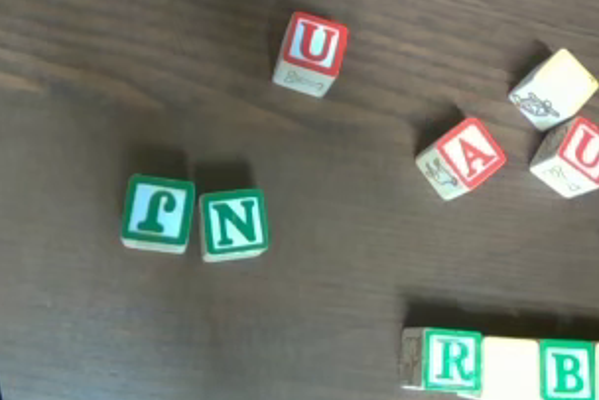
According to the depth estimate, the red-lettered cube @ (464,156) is 33.1 centimetres from the camera.
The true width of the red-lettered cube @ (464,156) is 3.9 centimetres.
